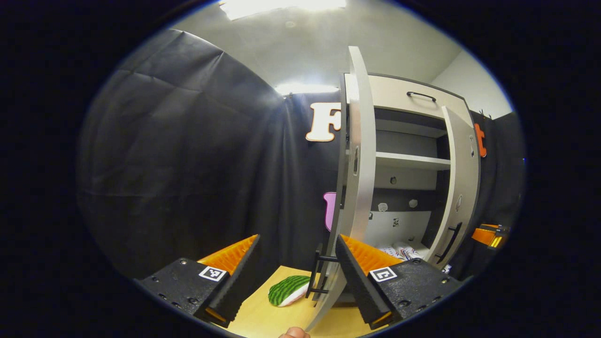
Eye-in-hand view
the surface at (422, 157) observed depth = 33 cm
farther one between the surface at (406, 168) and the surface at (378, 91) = the surface at (406, 168)
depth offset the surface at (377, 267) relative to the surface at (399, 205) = -49 cm
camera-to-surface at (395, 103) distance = 34 cm
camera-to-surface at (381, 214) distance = 59 cm
